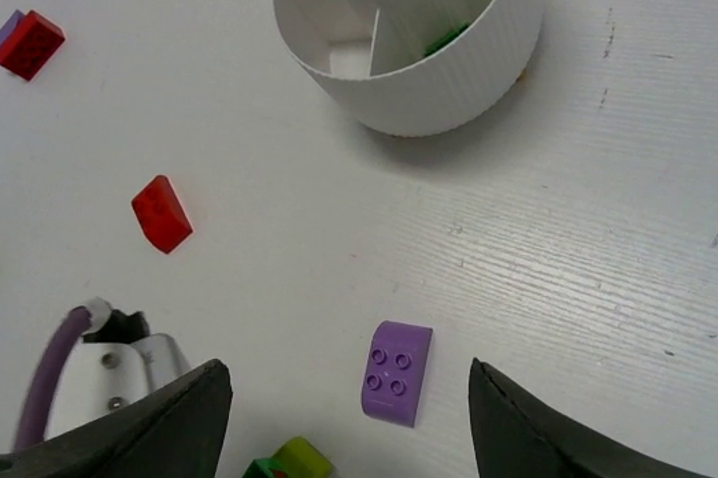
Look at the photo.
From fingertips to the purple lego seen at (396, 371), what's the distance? About 179 mm.
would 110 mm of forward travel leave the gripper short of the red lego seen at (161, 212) Yes.
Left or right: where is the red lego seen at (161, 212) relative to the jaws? Left.
